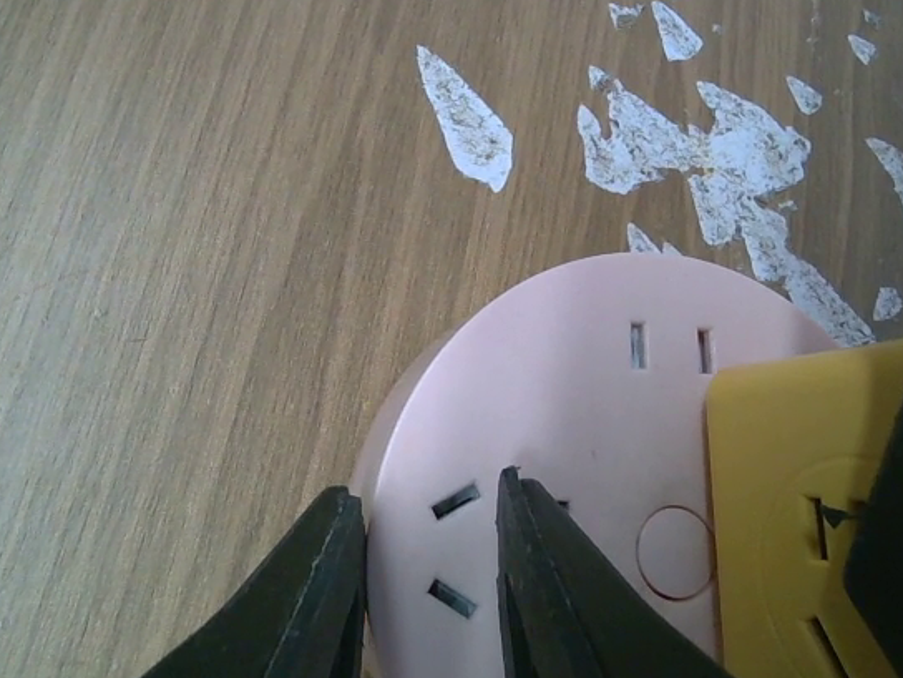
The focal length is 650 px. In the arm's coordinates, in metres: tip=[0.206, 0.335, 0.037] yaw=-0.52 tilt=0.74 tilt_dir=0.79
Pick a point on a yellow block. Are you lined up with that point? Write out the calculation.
Yellow block: pixel (800, 426)
Going straight down, the gripper lands at: (432, 520)
Error right in the picture ≈ 0.044 m
Error up in the picture ≈ 0.012 m
Picture right, in the arm's axes = (cos(yaw), sin(yaw)) = (cos(-0.52), sin(-0.52)) = (0.868, -0.497)
Picture up, in the arm's axes = (-sin(yaw), cos(yaw)) = (0.497, 0.868)
Move = error right × picture right + error up × picture up = 0.044 × (0.868, -0.497) + 0.012 × (0.497, 0.868) = (0.044, -0.011) m
New position = tip + move = (0.206, 0.335) + (0.044, -0.011) = (0.250, 0.324) m
Length of the move = √(0.044² + (-0.011)²) = 0.045 m
Lined up (within 0.02 m)? 0.045 ≥ 0.02, so no
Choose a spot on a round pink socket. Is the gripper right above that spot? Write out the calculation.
Round pink socket: pixel (576, 378)
Going straight down, the gripper lands at: (432, 520)
Error right in the picture ≈ 0.023 m
Error up in the picture ≈ 0.021 m
Picture right, in the arm's axes = (cos(yaw), sin(yaw)) = (cos(-0.52), sin(-0.52)) = (0.868, -0.497)
Picture up, in the arm's axes = (-sin(yaw), cos(yaw)) = (0.497, 0.868)
Move = error right × picture right + error up × picture up = 0.023 × (0.868, -0.497) + 0.021 × (0.497, 0.868) = (0.030, 0.007) m
New position = tip + move = (0.206, 0.335) + (0.030, 0.007) = (0.236, 0.342) m
Length of the move = √(0.030² + 0.007²) = 0.031 m
Lined up (within 0.02 m)? 0.031 ≥ 0.02, so no
